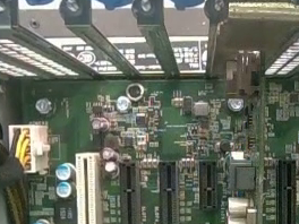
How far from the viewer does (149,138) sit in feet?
0.778

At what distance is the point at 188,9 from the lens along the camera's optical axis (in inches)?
5.13

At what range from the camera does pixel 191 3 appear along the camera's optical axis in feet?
0.406

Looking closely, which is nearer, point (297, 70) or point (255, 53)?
point (255, 53)

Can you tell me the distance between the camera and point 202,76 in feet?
0.770

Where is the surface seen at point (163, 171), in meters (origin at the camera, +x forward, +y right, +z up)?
(0.234, 0.008, -0.031)

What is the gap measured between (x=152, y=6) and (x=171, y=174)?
121 mm

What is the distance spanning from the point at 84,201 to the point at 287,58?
0.401 feet

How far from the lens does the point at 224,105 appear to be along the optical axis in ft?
0.768

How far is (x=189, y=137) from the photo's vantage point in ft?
0.771

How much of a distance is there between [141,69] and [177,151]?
0.150ft

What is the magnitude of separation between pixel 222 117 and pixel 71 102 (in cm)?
7.9

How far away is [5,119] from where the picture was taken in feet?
0.779

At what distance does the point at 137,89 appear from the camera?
239 mm

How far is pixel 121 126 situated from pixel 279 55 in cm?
10.0

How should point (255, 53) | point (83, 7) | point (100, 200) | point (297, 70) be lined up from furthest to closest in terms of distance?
1. point (100, 200)
2. point (297, 70)
3. point (255, 53)
4. point (83, 7)

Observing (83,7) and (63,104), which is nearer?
(83,7)

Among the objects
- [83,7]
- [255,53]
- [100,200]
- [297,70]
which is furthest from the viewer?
[100,200]

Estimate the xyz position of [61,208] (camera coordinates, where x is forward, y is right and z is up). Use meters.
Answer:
(0.237, -0.045, -0.051)

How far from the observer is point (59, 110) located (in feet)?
0.798

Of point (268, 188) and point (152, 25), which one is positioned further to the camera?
point (268, 188)

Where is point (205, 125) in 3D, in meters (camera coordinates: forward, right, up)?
(0.234, 0.030, -0.007)

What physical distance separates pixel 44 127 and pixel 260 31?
138 millimetres
